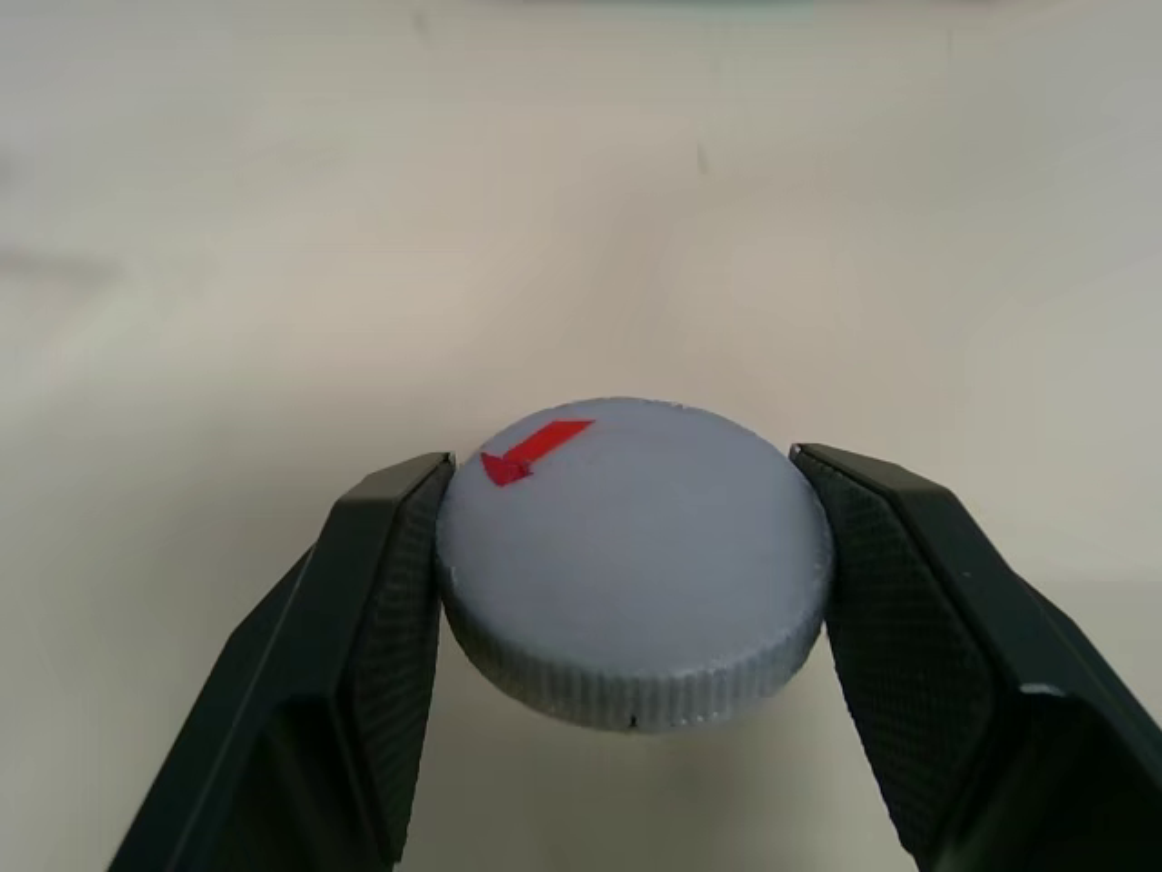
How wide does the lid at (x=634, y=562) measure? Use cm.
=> about 4.4 cm
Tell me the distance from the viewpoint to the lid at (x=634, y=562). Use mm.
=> about 78 mm
